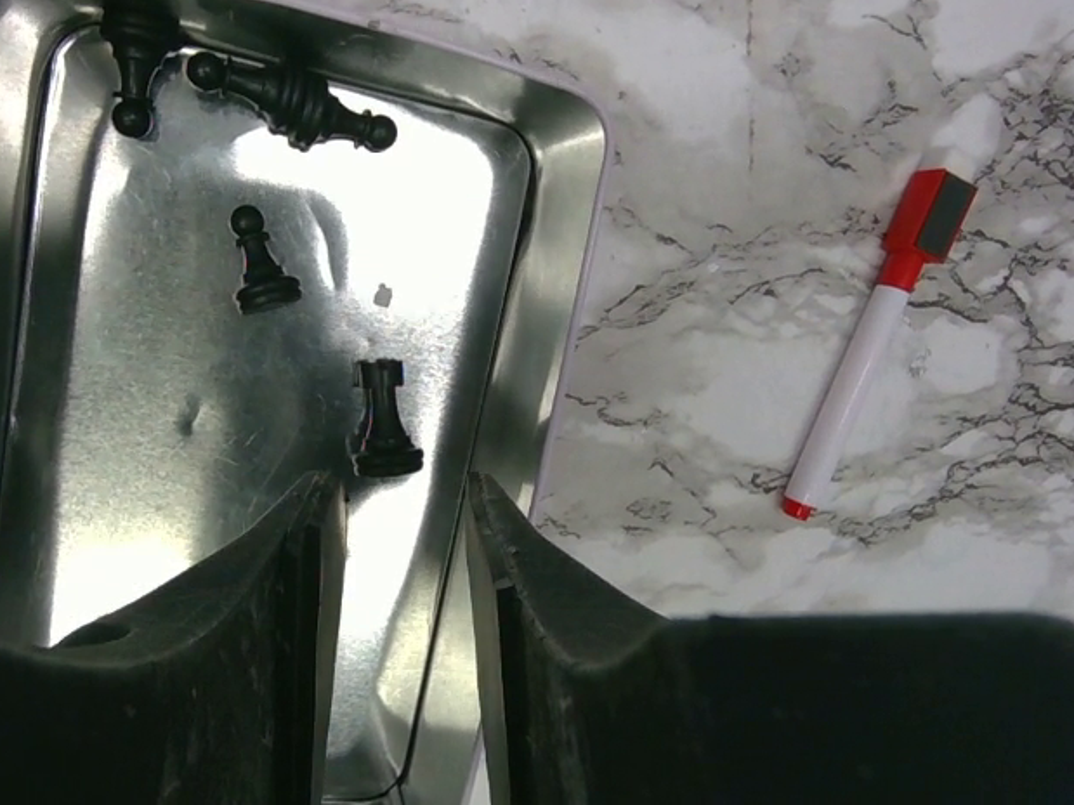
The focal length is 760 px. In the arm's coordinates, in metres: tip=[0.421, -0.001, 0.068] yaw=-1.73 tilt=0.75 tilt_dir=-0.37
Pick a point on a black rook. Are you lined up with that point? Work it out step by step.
Black rook: pixel (384, 422)
Spot straight below the gripper: (378, 449)
Gap right in the picture ~ 0.002 m
Gap up in the picture ~ 0.006 m
Picture right, in the arm's axes = (cos(yaw), sin(yaw)) = (cos(-1.73), sin(-1.73)) = (-0.159, -0.987)
Picture up, in the arm's axes = (-sin(yaw), cos(yaw)) = (0.987, -0.159)
Move = gap right * picture right + gap up * picture up = 0.002 * (-0.159, -0.987) + 0.006 * (0.987, -0.159) = (0.006, -0.003) m
New position = tip + move = (0.421, -0.001) + (0.006, -0.003) = (0.427, -0.004) m
Distance to move = sqrt(0.006**2 + (-0.003)**2) = 0.007 m
Lined up (within 0.02 m)? 0.007 < 0.02, so yes
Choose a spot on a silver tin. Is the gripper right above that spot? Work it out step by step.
Silver tin: pixel (549, 233)
Spot straight below the gripper: (378, 449)
Gap right in the picture ~ 0.042 m
Gap up in the picture ~ 0.052 m
Picture right, in the arm's axes = (cos(yaw), sin(yaw)) = (cos(-1.73), sin(-1.73)) = (-0.159, -0.987)
Picture up, in the arm's axes = (-sin(yaw), cos(yaw)) = (0.987, -0.159)
Move = gap right * picture right + gap up * picture up = 0.042 * (-0.159, -0.987) + 0.052 * (0.987, -0.159) = (0.045, -0.050) m
New position = tip + move = (0.421, -0.001) + (0.045, -0.050) = (0.466, -0.051) m
Distance to move = sqrt(0.045**2 + (-0.050)**2) = 0.067 m
Lined up (within 0.02 m)? 0.067 >= 0.02, so no
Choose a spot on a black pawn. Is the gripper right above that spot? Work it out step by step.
Black pawn: pixel (259, 269)
Spot straight below the gripper: (378, 449)
Gap right in the picture ~ -0.027 m
Gap up in the picture ~ 0.043 m
Picture right, in the arm's axes = (cos(yaw), sin(yaw)) = (cos(-1.73), sin(-1.73)) = (-0.159, -0.987)
Picture up, in the arm's axes = (-sin(yaw), cos(yaw)) = (0.987, -0.159)
Move = gap right * picture right + gap up * picture up = -0.027 * (-0.159, -0.987) + 0.043 * (0.987, -0.159) = (0.047, 0.020) m
New position = tip + move = (0.421, -0.001) + (0.047, 0.020) = (0.468, 0.019) m
Distance to move = sqrt(0.047**2 + 0.020**2) = 0.051 m
Lined up (within 0.02 m)? 0.051 >= 0.02, so no
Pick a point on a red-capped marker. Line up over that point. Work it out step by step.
Red-capped marker: pixel (878, 337)
Spot straight below the gripper: (378, 449)
Gap right in the picture ~ 0.144 m
Gap up in the picture ~ 0.025 m
Picture right, in the arm's axes = (cos(yaw), sin(yaw)) = (cos(-1.73), sin(-1.73)) = (-0.159, -0.987)
Picture up, in the arm's axes = (-sin(yaw), cos(yaw)) = (0.987, -0.159)
Move = gap right * picture right + gap up * picture up = 0.144 * (-0.159, -0.987) + 0.025 * (0.987, -0.159) = (0.002, -0.146) m
New position = tip + move = (0.421, -0.001) + (0.002, -0.146) = (0.423, -0.147) m
Distance to move = sqrt(0.002**2 + (-0.146)**2) = 0.146 m
Lined up before the move (within 0.02 m)? 0.146 >= 0.02, so no
